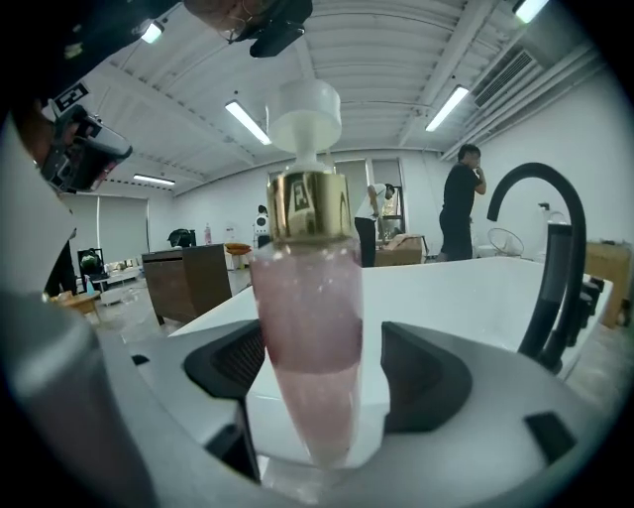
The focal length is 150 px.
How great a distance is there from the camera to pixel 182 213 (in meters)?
4.123

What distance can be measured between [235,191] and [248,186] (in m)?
0.453

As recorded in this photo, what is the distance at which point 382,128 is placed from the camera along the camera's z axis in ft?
8.100

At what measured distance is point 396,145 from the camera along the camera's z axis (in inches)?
111.27

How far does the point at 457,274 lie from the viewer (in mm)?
534

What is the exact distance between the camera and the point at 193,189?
3.981 meters

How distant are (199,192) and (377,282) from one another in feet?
18.965

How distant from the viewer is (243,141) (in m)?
2.550

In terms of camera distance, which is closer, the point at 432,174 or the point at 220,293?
the point at 220,293

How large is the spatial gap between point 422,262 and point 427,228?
1.666 m

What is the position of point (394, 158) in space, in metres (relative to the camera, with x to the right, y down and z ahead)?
(1.825, -2.287, 3.146)

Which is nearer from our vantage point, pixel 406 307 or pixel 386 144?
pixel 406 307

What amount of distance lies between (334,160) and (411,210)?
2.230 meters

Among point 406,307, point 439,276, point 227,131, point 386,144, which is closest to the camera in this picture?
point 406,307

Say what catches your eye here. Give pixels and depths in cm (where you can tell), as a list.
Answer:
- tub [447,289]: 44.7 cm
- bottle [307,326]

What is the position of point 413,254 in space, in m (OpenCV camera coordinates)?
(1.426, 0.059, 2.095)

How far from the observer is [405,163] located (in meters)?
3.084

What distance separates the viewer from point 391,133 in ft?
8.565
